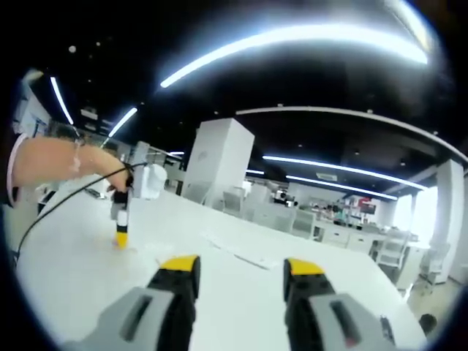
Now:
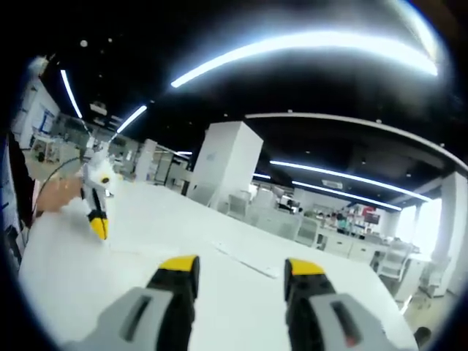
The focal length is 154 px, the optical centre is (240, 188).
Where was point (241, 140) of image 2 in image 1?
[233, 137]
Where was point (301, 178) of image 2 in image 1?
[295, 172]
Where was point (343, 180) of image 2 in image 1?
[337, 173]
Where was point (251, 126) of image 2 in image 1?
[242, 122]
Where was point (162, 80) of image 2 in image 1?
[151, 81]
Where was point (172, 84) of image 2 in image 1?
[162, 84]
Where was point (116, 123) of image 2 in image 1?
[107, 128]
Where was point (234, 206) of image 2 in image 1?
[229, 203]
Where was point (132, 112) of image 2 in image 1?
[123, 115]
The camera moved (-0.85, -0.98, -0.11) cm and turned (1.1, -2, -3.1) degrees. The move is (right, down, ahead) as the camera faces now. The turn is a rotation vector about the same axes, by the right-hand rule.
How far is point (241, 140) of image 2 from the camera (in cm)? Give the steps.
Same point in image 1: (233, 137)
Lens distortion: small
Corrected for the turn = (233, 137) rotated by (-1.1, 2, 3.1) degrees = (241, 140)
Parallax in x = 241 - 241 = 0 px, too small to triangulate
Depth by eye: about 347.4 cm
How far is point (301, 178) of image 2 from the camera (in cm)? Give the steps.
Same point in image 1: (295, 172)
Lens distortion: small
Corrected for the turn = (295, 172) rotated by (-1.1, 2, 3.1) degrees = (302, 178)
Parallax in x = 302 - 301 = 1 px, too small to triangulate
Depth by eye: about 502.9 cm
